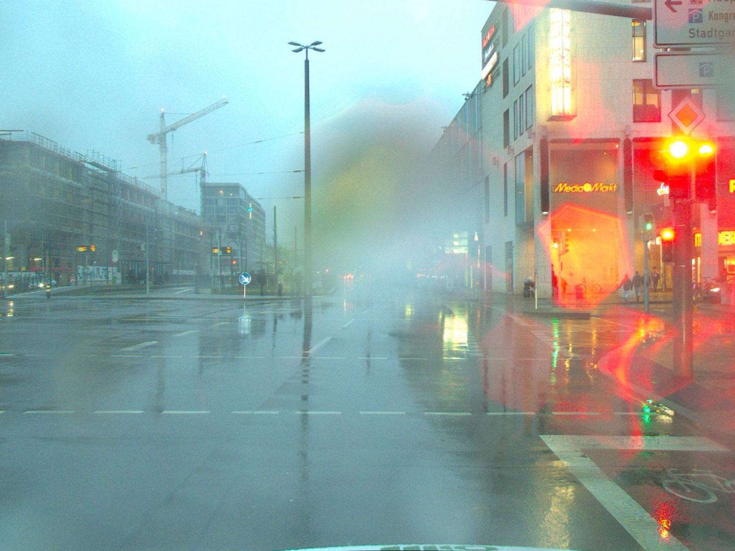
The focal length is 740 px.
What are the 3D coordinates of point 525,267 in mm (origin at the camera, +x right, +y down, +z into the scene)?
(10863, -572, 50672)

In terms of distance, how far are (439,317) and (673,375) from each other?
5112cm

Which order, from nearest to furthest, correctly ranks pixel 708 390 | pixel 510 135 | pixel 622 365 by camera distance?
pixel 708 390 < pixel 622 365 < pixel 510 135

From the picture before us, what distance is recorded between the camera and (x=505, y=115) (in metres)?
54.5

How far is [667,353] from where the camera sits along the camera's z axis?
10.6 metres

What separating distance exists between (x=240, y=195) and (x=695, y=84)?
31186 millimetres

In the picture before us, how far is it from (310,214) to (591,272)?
65.5 feet

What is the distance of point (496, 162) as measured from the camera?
55806 millimetres

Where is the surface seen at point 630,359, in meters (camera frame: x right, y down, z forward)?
(4.54, 1.38, 12.59)

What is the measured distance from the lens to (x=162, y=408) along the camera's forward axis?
318 inches

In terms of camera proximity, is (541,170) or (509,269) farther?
(509,269)

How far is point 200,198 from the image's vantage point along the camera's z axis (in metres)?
38.9

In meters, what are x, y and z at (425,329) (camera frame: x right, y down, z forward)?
(4.45, 3.94, 56.78)

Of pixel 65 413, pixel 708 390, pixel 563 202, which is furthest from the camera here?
pixel 563 202

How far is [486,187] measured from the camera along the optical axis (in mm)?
61448

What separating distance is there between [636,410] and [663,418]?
54 cm

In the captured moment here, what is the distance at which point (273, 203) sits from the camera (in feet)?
129

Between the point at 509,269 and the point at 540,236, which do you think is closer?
the point at 540,236

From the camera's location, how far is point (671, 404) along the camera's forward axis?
336 inches

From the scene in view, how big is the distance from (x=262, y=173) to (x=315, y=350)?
32960 mm

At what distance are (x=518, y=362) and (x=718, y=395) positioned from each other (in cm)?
4247

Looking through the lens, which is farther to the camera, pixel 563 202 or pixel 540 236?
pixel 563 202

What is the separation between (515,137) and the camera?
50.8m
